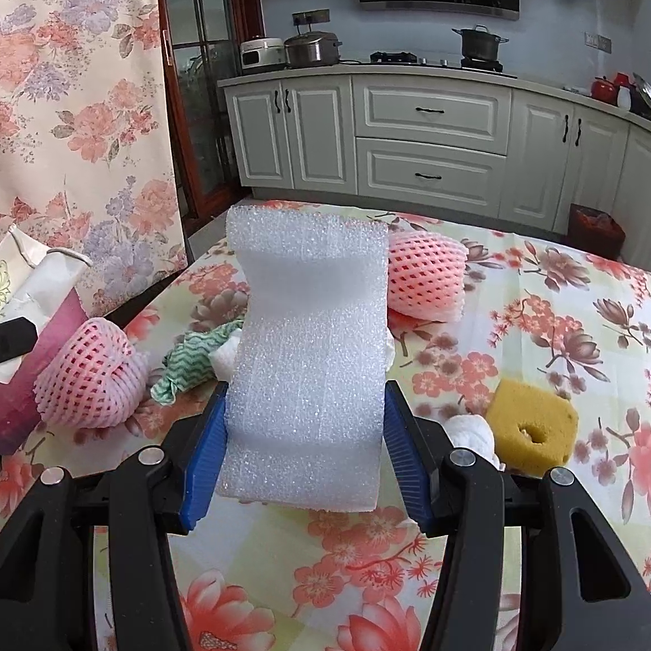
The white foam sheet — how wide is it in reality? About 4.9 centimetres, judging by the image.
Which of these two is further from the camera: the white foam sheet, the small dark basket? The more distant is the small dark basket.
